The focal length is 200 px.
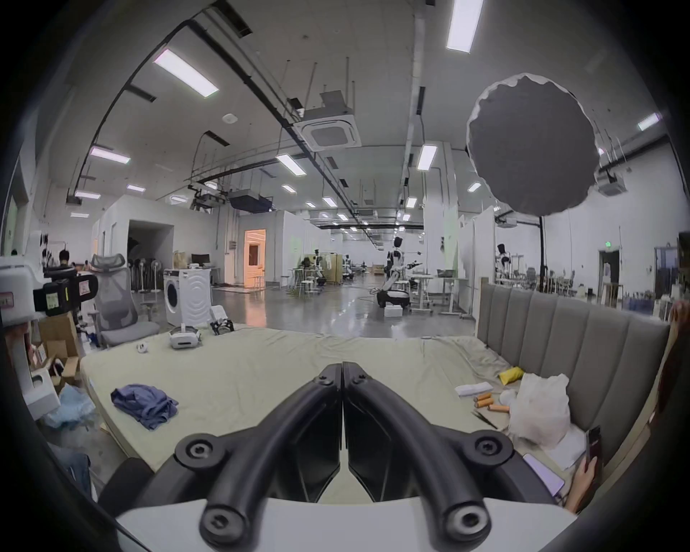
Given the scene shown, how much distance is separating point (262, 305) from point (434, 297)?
4.360 meters

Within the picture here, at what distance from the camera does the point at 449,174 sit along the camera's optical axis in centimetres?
546.8

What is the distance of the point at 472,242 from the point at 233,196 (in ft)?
23.638

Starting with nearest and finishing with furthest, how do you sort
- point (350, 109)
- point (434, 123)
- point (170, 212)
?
point (350, 109) → point (434, 123) → point (170, 212)

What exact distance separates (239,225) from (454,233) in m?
7.630

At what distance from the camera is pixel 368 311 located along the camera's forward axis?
406.6 cm

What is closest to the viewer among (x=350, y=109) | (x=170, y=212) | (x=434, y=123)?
(x=350, y=109)

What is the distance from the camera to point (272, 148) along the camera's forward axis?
5.780 metres

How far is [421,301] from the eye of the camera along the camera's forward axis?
158.27 inches

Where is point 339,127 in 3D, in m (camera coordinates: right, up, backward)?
(-0.105, 2.551, -2.890)

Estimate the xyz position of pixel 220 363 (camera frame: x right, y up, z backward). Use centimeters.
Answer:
(-57.4, -39.9, -77.4)

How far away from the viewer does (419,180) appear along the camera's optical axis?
6.519 meters

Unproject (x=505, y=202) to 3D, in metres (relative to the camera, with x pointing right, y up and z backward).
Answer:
(0.958, 0.439, -0.921)

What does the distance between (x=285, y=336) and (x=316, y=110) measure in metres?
3.612

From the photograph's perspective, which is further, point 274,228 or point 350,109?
point 274,228

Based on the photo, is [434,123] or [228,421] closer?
[228,421]

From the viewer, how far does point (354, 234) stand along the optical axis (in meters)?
7.542

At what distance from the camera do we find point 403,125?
4761 millimetres

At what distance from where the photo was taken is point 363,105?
4166 millimetres

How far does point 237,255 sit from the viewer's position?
24.139 ft

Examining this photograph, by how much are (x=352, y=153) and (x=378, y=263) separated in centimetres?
415.7

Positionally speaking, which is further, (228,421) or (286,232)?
(286,232)

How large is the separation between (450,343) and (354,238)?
676.6 centimetres
